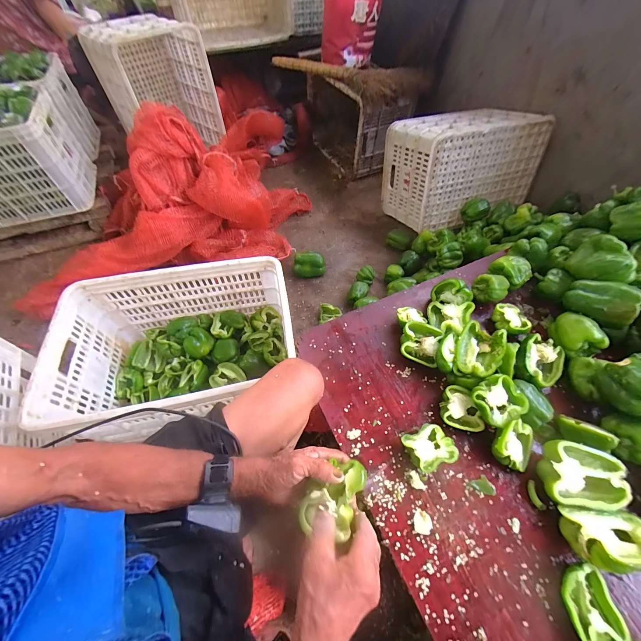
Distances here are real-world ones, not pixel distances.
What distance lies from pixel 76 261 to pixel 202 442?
1063mm

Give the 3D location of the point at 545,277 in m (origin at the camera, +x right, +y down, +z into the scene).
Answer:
(0.532, -0.102, 0.664)

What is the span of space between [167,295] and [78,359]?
26.0 cm

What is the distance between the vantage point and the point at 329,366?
584 millimetres

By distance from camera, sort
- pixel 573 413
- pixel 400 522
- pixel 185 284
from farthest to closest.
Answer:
1. pixel 185 284
2. pixel 573 413
3. pixel 400 522

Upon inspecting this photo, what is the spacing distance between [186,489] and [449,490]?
1.359 ft

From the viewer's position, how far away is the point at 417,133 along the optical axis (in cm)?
105.2

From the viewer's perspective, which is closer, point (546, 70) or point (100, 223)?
point (546, 70)

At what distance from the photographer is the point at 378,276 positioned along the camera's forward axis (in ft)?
3.835

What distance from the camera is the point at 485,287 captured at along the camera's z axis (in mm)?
651

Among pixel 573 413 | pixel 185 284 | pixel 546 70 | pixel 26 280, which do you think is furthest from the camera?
pixel 26 280

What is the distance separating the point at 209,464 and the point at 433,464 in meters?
0.345

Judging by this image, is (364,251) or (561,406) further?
(364,251)

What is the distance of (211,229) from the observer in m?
1.293

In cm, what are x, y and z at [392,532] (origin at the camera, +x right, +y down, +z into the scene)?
(11.4, 33.7, 44.7)

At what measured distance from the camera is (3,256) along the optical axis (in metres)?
1.194

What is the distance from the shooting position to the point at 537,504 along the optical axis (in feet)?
1.514

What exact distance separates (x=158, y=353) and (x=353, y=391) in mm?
633

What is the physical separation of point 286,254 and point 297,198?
714 mm

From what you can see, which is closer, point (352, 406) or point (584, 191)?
point (352, 406)

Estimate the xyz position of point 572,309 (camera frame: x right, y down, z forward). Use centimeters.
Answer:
(53.6, -2.3, 59.9)

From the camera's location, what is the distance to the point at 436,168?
0.993m

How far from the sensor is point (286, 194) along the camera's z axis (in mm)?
1799
